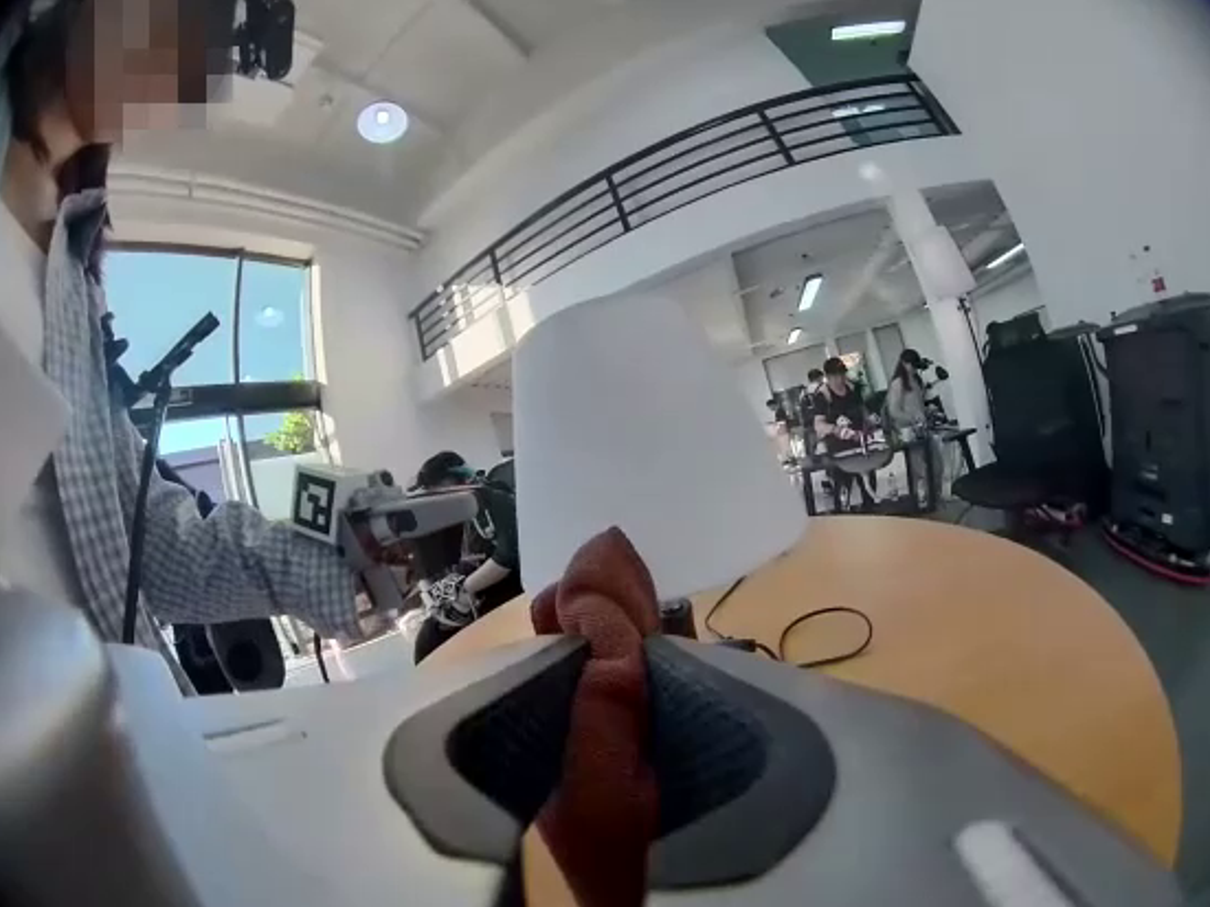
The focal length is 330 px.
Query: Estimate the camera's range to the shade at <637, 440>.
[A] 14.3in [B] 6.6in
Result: B
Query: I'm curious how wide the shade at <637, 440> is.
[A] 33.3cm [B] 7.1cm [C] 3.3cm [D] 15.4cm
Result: D
